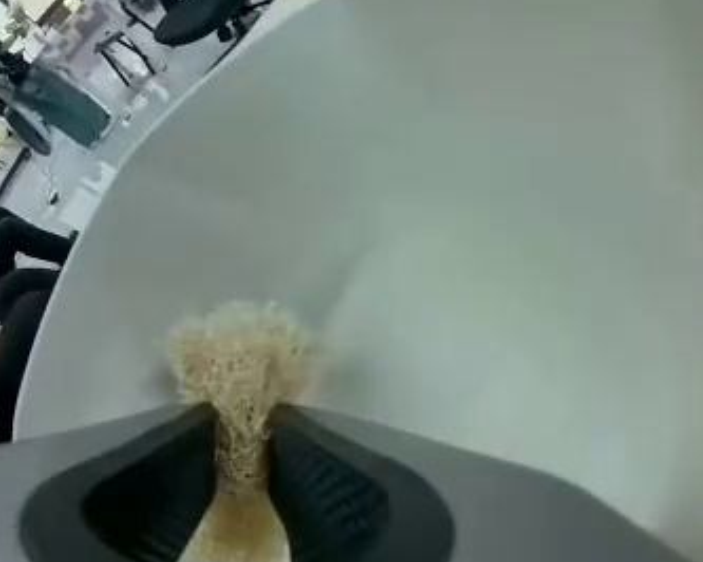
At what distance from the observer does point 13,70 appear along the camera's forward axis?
40.97 inches

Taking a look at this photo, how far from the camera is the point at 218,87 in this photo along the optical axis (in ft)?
0.999

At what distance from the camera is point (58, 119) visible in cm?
152.8

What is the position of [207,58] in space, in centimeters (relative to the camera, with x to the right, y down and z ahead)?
(-84.6, -146.1, 163.6)

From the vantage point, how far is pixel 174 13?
3.336 ft

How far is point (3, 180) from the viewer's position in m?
2.765

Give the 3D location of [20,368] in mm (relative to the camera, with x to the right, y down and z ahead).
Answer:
(-706, 224, 452)

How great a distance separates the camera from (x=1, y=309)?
1.739 ft

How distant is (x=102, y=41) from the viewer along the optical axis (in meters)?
1.402

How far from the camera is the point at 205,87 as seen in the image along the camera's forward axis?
303 millimetres

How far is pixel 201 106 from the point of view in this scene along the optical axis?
31.1 cm
